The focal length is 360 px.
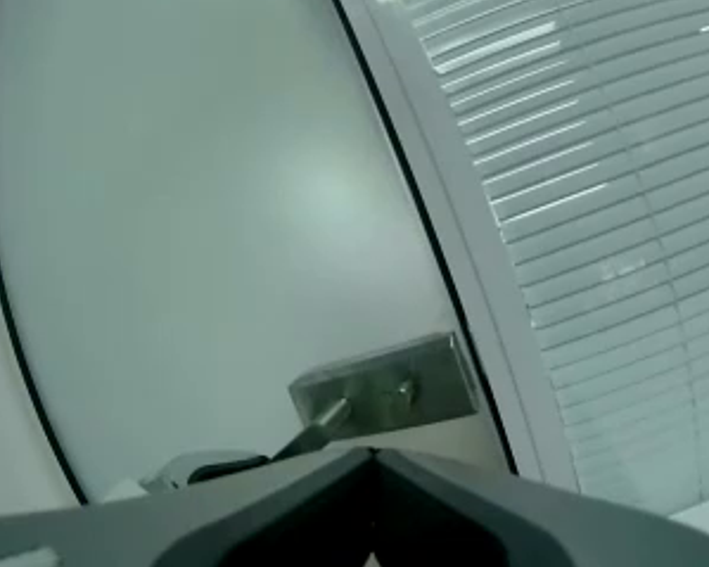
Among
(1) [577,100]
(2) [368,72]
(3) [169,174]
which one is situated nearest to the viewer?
(1) [577,100]

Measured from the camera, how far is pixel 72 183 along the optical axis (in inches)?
19.41

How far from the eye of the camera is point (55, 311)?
0.546 meters

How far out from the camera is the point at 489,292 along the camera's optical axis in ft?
1.006

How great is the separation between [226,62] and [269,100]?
8.7cm

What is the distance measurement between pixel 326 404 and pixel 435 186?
0.815ft

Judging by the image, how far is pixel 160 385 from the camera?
48.1 centimetres

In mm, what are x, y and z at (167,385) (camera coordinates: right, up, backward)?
(-269, -146, -475)

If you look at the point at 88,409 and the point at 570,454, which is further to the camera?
the point at 88,409

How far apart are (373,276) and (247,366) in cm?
19.6

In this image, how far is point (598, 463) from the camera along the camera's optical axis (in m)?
0.300

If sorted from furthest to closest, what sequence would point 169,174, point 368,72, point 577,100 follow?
point 169,174
point 368,72
point 577,100

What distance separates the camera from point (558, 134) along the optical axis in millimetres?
278

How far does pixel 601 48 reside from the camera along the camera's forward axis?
0.253m

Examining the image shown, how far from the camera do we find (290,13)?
0.350 meters

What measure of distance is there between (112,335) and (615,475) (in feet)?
2.261

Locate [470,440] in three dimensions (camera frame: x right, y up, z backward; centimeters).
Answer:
(12.2, -16.8, -35.3)

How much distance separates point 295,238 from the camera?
38.5cm

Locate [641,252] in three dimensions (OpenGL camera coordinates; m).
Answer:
(0.259, 0.027, -0.268)

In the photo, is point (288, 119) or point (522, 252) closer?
point (522, 252)

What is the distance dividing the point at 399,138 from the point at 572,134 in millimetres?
159

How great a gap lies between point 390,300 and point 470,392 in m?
0.121

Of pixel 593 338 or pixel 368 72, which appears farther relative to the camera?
pixel 368 72
